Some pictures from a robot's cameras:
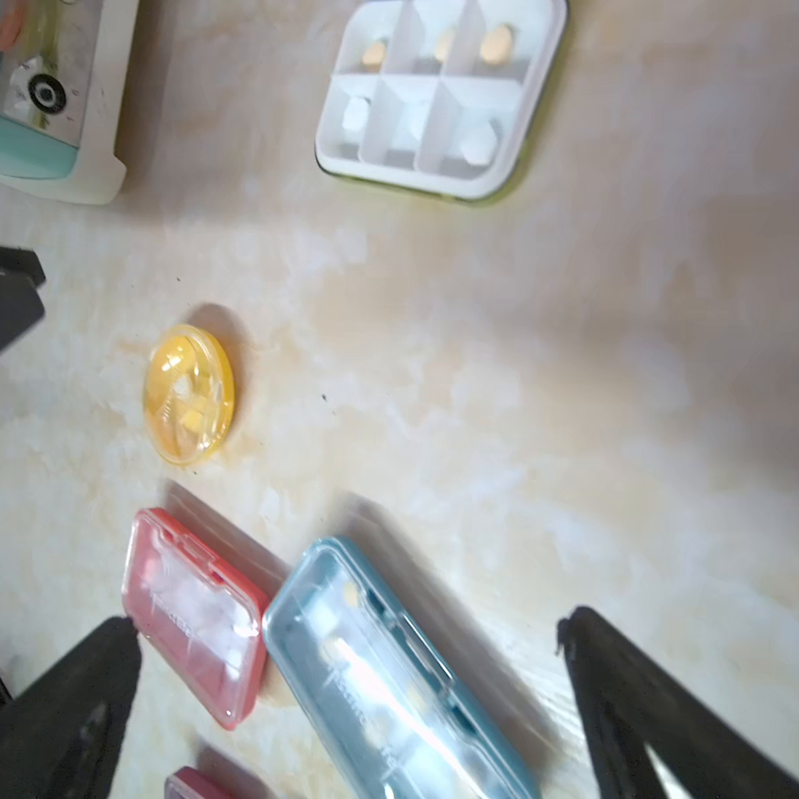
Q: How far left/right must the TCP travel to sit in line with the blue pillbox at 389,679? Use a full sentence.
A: The lateral move that lines the hand up with the blue pillbox at 389,679 is 13 mm to the right.
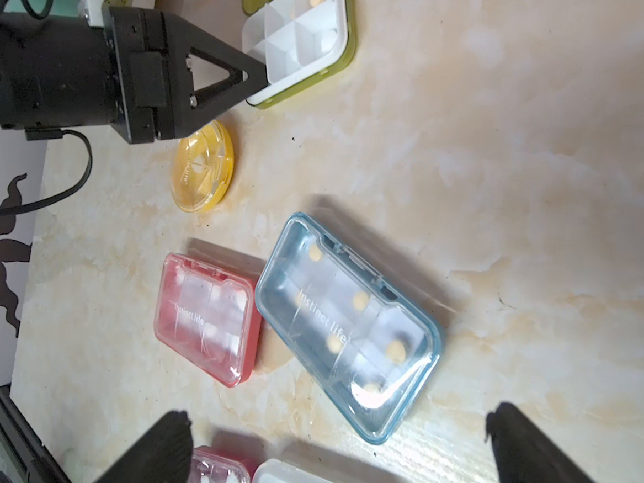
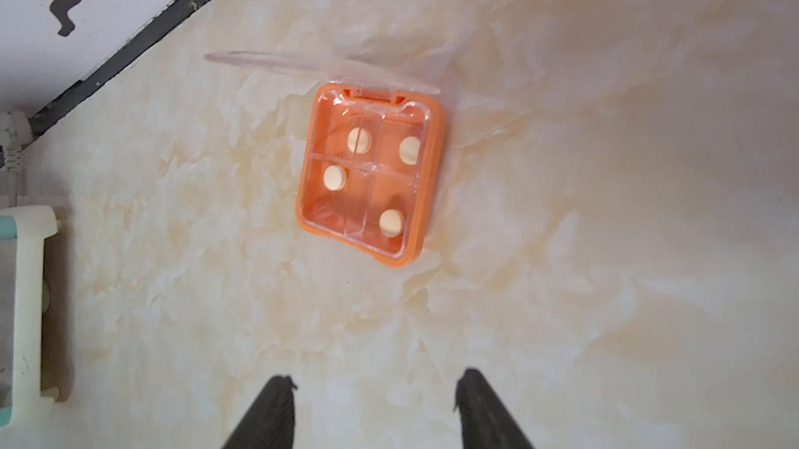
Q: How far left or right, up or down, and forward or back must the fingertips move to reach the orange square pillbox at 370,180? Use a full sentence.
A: Along the gripper's own axes, the orange square pillbox at 370,180 is offset from the fingertips by 5 mm to the left, 4 mm up and 100 mm forward.
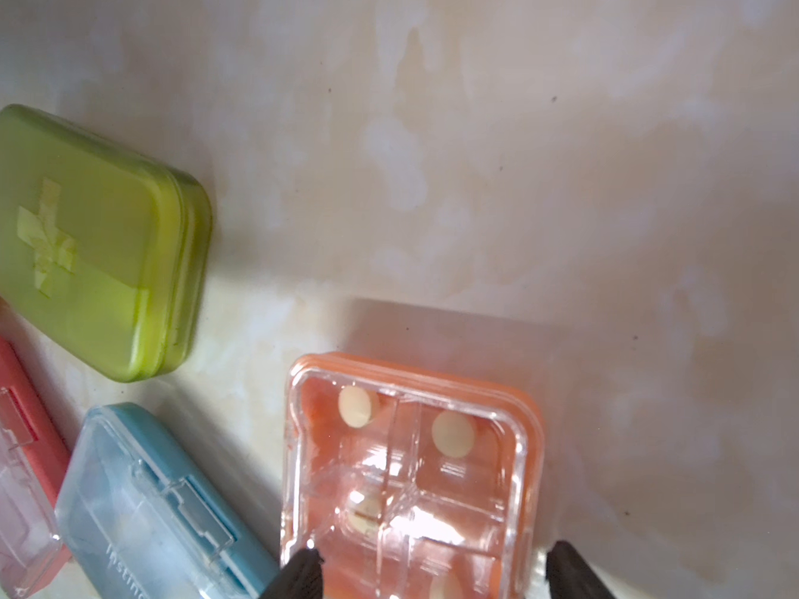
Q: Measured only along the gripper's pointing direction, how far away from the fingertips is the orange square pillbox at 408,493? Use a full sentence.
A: The fingertips would draw even with the orange square pillbox at 408,493 after a forward move of 14 mm.
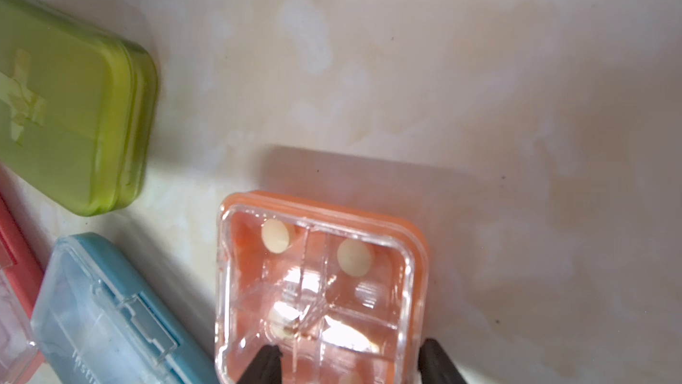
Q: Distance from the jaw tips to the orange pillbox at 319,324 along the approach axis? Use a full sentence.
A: The fingertips would draw even with the orange pillbox at 319,324 after a forward move of 8 mm.
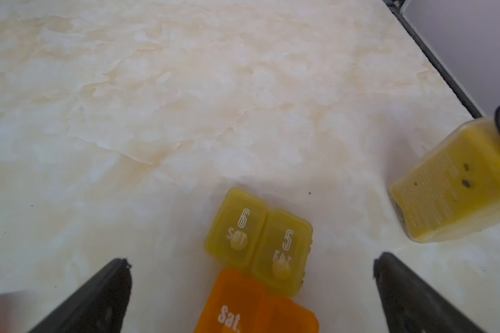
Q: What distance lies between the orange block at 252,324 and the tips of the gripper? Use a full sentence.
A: The orange block at 252,324 sits 60 mm from the gripper's fingertips.
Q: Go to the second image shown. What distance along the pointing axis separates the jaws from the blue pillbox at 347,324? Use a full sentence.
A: The approach-axis offset between the TCP and the blue pillbox at 347,324 is 98 mm.
